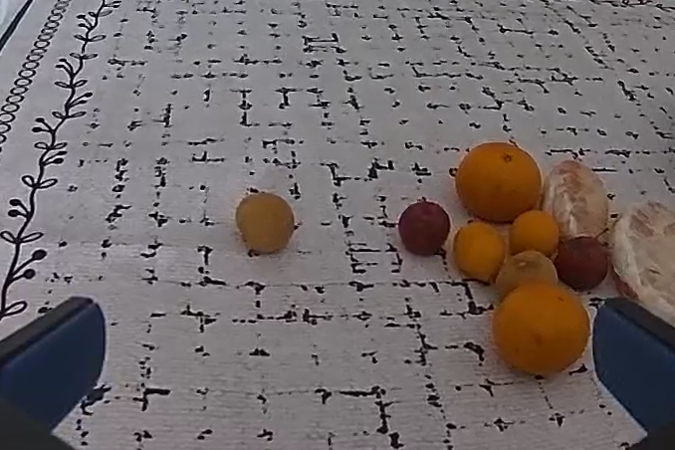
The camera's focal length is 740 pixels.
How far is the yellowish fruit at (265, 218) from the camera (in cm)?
32.2
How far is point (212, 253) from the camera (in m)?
0.32
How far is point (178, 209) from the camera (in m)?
0.34
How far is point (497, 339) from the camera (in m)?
0.28
